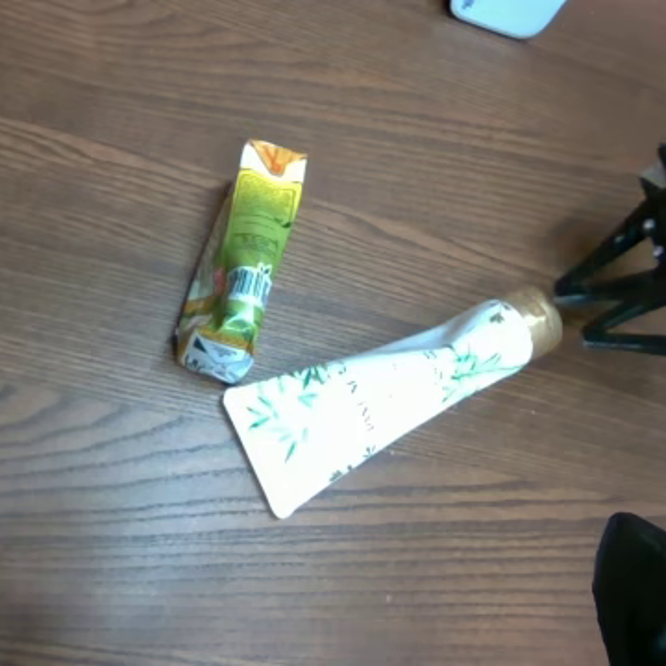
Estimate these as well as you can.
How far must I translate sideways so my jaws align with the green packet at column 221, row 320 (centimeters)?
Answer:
Left: 2.6cm
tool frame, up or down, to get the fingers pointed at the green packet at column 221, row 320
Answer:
Down
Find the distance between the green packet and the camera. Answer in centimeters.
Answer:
31.2cm
